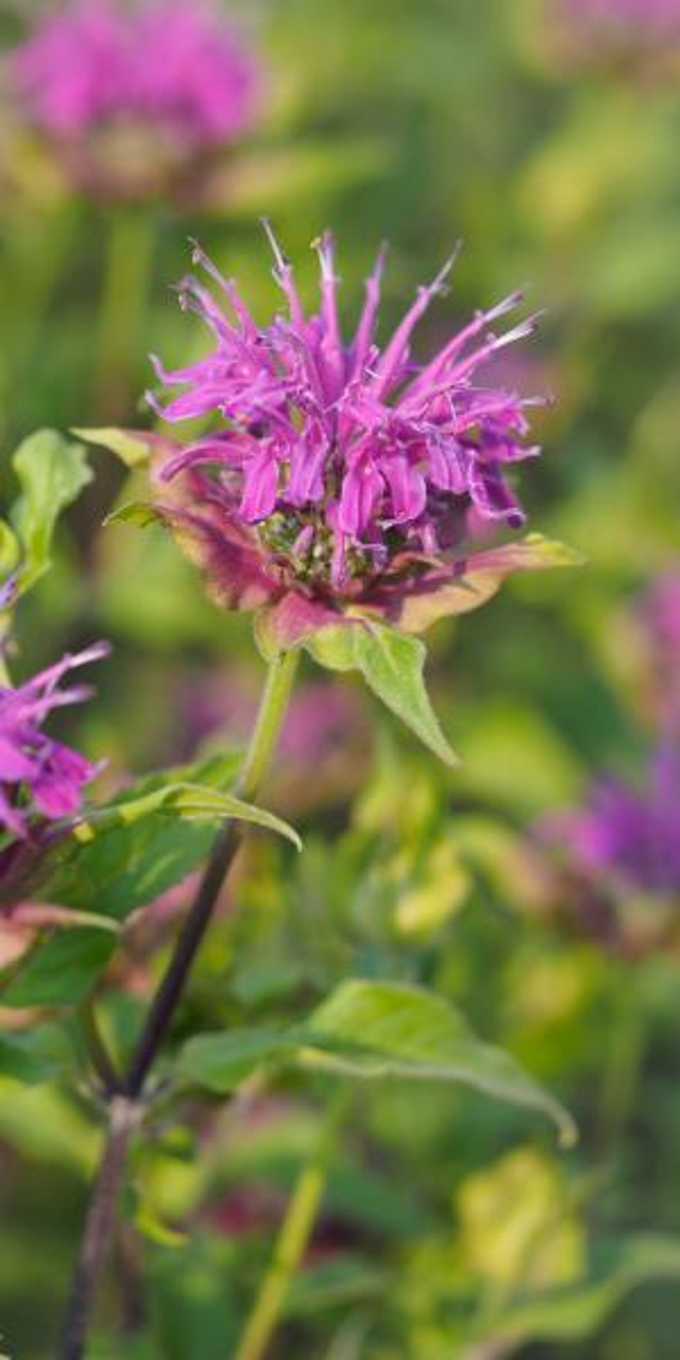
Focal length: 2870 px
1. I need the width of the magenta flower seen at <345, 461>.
It's about 6.0 cm across.
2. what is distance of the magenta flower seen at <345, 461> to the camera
About 37.9 cm.
